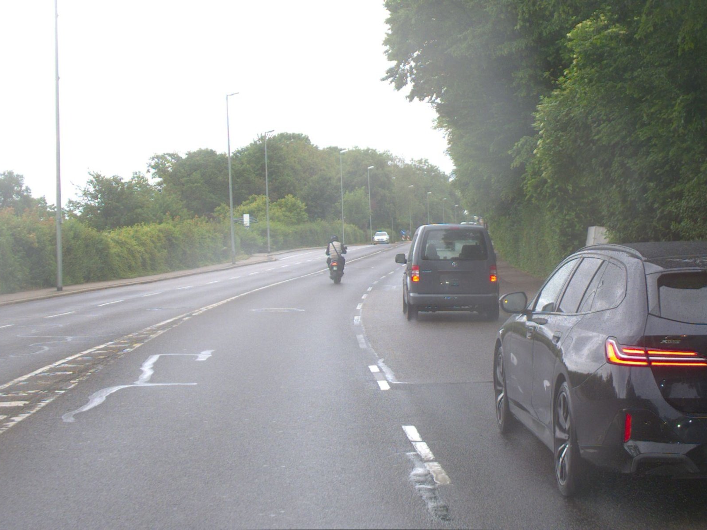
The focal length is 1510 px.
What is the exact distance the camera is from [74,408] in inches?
528

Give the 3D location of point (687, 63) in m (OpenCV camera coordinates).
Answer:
(4.75, -2.85, 21.50)

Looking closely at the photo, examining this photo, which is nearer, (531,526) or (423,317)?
(531,526)

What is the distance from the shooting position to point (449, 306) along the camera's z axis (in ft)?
92.4

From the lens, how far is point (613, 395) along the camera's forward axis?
788cm

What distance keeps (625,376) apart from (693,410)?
37 centimetres

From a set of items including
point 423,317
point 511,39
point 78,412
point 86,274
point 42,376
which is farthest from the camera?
point 86,274

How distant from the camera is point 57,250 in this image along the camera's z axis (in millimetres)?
53935

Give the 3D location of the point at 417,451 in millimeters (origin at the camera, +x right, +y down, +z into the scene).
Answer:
(454, 1308, 10676)

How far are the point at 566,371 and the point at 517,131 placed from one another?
39.3 metres

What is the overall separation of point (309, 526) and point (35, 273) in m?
44.0

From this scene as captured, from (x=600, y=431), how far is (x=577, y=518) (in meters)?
0.45

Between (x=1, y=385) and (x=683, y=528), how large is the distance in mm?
9395

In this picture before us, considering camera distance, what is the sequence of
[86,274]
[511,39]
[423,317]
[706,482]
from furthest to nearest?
[86,274] → [511,39] → [423,317] → [706,482]

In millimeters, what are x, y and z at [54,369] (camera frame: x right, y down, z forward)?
(-3392, 1169, 17163)

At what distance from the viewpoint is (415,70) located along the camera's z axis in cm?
5106

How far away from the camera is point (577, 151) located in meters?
30.5

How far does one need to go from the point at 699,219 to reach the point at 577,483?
66.9ft

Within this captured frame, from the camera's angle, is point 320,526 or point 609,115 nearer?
point 320,526

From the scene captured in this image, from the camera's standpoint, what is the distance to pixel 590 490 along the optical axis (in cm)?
775

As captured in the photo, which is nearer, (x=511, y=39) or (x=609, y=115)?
(x=609, y=115)

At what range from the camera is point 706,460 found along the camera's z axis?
24.4ft

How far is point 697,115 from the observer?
2244 cm
